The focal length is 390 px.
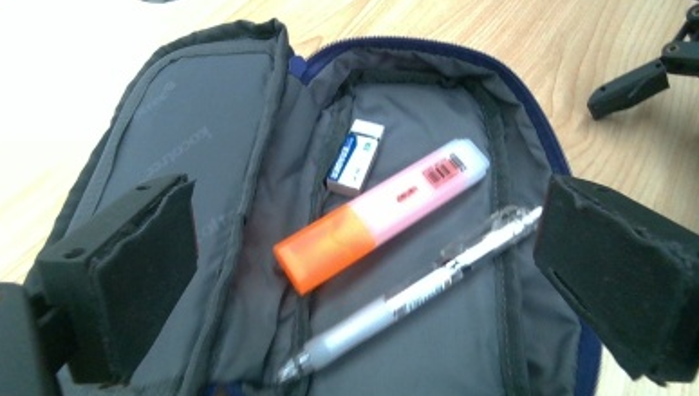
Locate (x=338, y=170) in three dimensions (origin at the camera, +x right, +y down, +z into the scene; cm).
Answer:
(-0.6, -1.4, 20.2)

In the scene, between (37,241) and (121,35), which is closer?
(37,241)

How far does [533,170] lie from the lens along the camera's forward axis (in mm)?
207

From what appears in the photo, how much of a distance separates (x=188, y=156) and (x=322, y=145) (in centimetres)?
7.2

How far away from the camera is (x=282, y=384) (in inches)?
6.33

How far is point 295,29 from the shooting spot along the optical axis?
279 millimetres

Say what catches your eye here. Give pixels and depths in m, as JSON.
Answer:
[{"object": "eraser", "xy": [356, 156], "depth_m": 0.207}, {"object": "pink marker", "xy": [383, 212], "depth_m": 0.182}, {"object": "open grey pencil case", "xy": [185, 127], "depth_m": 0.197}, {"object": "pen", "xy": [409, 293], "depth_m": 0.170}]

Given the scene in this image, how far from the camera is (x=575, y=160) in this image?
0.238 m

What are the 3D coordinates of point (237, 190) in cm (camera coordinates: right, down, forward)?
(-5.0, -0.3, 17.4)

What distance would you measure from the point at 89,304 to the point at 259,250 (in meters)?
0.114

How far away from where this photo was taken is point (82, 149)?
0.728 ft

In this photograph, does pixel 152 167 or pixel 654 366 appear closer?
pixel 654 366

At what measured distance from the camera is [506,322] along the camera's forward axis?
17.8cm

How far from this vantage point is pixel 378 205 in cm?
18.3

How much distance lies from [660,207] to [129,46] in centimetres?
34.8

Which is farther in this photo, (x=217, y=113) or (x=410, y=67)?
(x=410, y=67)

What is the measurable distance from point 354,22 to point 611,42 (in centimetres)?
19.0

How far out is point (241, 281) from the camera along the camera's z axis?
167 mm
